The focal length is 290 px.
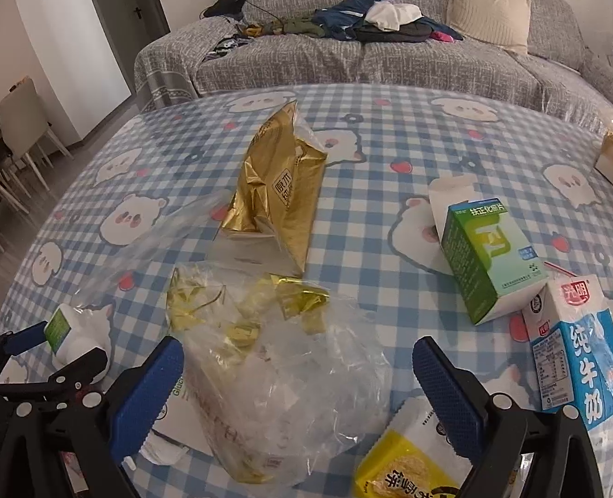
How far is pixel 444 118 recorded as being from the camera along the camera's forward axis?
0.335 meters

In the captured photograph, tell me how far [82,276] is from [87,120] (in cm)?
266.4

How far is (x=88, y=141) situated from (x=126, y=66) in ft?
3.200

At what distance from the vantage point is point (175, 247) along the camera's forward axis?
0.828 feet

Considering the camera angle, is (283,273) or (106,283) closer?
(283,273)

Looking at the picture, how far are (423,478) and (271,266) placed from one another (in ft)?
0.563

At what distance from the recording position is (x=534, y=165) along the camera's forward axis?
0.265m

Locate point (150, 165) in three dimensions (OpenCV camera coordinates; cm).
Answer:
(-22.7, -12.5, 36.0)

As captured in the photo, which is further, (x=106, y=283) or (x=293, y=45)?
(x=293, y=45)

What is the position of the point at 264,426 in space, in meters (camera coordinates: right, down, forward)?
(-0.017, 0.073, 0.100)

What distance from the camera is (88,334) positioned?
17.8 cm

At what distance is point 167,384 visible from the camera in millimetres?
88

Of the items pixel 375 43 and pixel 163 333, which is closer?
pixel 163 333

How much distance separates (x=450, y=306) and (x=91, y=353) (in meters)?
0.257

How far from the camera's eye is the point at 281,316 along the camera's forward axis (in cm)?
11.7

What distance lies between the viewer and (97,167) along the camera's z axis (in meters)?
0.409

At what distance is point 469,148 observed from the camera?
0.290 metres

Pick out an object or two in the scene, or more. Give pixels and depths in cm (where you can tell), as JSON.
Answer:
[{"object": "bottle", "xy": [68, 330], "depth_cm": 16.3}, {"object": "gold foil bag", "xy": [280, 192], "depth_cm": 23.4}, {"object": "yellow packet", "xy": [409, 474], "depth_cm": 11.3}, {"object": "green carton", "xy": [488, 257], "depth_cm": 15.0}, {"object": "blue milk carton", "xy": [580, 354]}, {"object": "sofa", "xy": [386, 53], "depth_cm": 73.3}]
